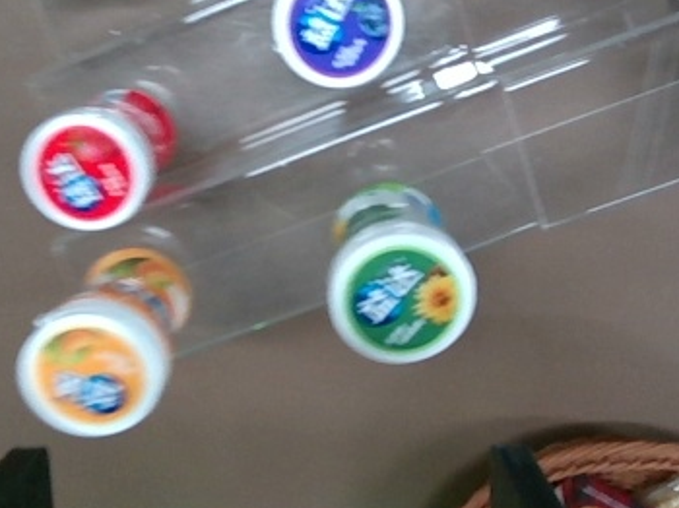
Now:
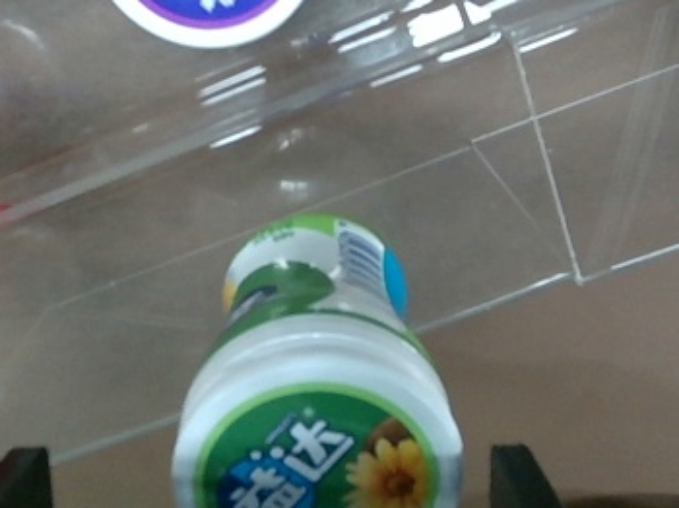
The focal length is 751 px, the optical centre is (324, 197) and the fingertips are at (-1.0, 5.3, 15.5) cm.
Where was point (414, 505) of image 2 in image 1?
[447, 312]
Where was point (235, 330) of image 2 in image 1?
[355, 231]
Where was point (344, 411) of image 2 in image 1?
[416, 260]
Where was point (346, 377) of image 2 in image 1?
[416, 243]
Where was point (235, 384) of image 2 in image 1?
[362, 249]
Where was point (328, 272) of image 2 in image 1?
[400, 206]
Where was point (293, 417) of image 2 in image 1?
[391, 263]
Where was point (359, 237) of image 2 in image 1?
[415, 195]
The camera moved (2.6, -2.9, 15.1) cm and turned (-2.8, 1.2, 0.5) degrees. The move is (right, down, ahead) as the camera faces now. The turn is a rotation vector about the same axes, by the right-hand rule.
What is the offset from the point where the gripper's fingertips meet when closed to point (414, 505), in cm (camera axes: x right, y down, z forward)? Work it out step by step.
In image 1: (447, 312)
Lens distortion: small
With the camera's turn undone = (447, 312) rotated by (2.8, -1.2, -0.5) degrees = (431, 273)
Disparity in y = 273 − 505 = -232 px
Pixels from centre = 273 − 197 = 76 px
Depth = (focal length × move down − pixels from centre × move ahead) / disparity = (751 × (-2.9) − 76 × 15.1) / (-232) = (-2177.9 − 1147.6) / (-232) = -3325.5 / (-232) = 14.3 cm
Right of the camera = (x − centre x) × depth / focal length = (414 − 324) × 14.3 / 751 = 1.7 cm
Down from the camera = (y − centre y) × depth / focal length = (505 − 197) × 14.3 / 751 = 5.9 cm
From the fingertips = (right, down, depth) − fingertips = (1.7, 5.9, 14.3) − (-1.0, 5.3, 15.5) = (2.7, 0.6, -1.2) cm
Between the fingers? maybe
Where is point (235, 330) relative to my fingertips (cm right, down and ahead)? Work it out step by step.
In image 1: (355, 231)
Lens distortion: small
With the camera's turn undone = (355, 231) rotated by (2.8, -1.2, -0.5) degrees = (339, 194)
Disparity in y = 194 − 330 = -136 px
Pixels from centre = 194 − 197 = -3 px
Depth = (focal length × move down − pixels from centre × move ahead) / disparity = (751 × (-2.9) − (-3) × 15.1) / (-136) = (-2177.9 − (-45.3)) / (-136) = -2132.6 / (-136) = 15.7 cm
Right of the camera = (x − centre x) × depth / focal length = (235 − 324) × 15.7 / 751 = -1.9 cm
Down from the camera = (y − centre y) × depth / focal length = (330 − 197) × 15.7 / 751 = 2.8 cm
From the fingertips = (right, down, depth) − fingertips = (-1.9, 2.8, 15.7) − (-1.0, 5.3, 15.5) = (-0.9, -2.5, 0.2) cm
Between the fingers? no
